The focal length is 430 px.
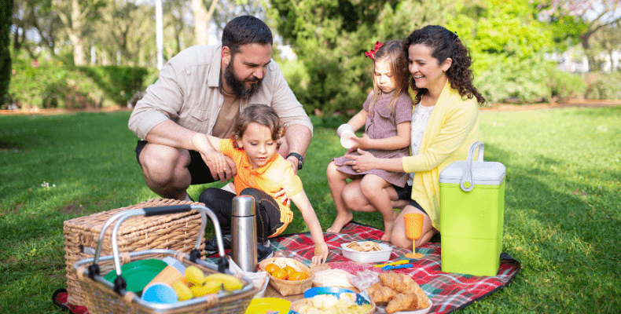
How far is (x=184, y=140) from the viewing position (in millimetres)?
2893

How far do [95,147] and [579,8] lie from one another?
1419 centimetres

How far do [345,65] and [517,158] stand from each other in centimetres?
352

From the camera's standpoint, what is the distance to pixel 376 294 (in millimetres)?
1955

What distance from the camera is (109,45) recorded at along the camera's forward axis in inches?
1457

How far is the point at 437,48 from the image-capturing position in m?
2.77

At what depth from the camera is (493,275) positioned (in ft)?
7.75

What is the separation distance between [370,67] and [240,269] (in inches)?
238

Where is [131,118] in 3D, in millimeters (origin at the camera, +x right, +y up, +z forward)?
(-1261, 274, 3027)

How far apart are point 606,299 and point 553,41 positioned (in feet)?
59.2

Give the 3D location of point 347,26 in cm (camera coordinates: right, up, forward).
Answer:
(72, 251, 824)

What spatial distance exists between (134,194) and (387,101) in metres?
2.67

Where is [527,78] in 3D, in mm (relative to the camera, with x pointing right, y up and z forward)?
(8015, 2895, 15891)

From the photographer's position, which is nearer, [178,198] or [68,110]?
[178,198]

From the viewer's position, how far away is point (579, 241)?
2764mm

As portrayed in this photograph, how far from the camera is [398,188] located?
10.6 feet

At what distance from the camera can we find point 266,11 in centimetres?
837

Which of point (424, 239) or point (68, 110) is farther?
point (68, 110)

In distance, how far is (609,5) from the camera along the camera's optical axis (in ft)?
47.5

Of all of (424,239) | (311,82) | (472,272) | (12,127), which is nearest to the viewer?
(472,272)

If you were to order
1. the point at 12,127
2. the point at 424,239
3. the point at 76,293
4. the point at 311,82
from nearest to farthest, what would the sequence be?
the point at 76,293 < the point at 424,239 < the point at 311,82 < the point at 12,127

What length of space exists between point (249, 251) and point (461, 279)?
3.80 ft

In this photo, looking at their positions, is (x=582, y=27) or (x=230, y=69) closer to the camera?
(x=230, y=69)
